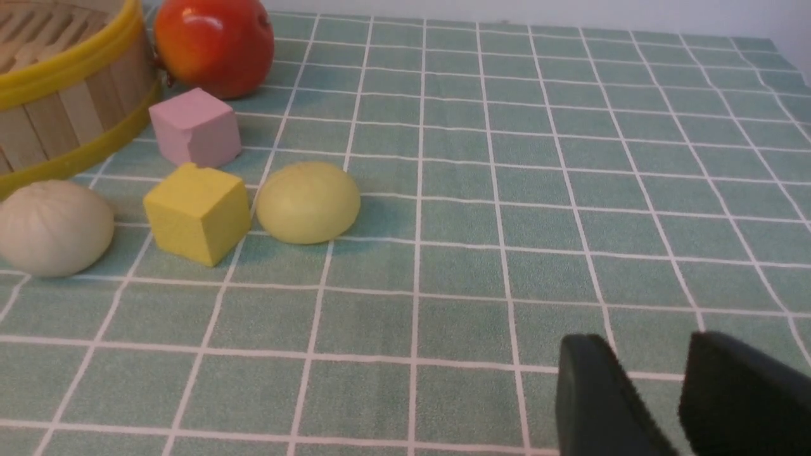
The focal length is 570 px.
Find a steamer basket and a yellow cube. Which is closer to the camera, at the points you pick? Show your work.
Steamer basket: pixel (80, 83), depth ≈ 33.1 cm
Yellow cube: pixel (195, 204), depth ≈ 28.4 cm
Compare the depths: 28.4 < 33.1
Answer: yellow cube
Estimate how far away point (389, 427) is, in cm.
24.2
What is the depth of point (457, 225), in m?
0.34
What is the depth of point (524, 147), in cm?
40.8
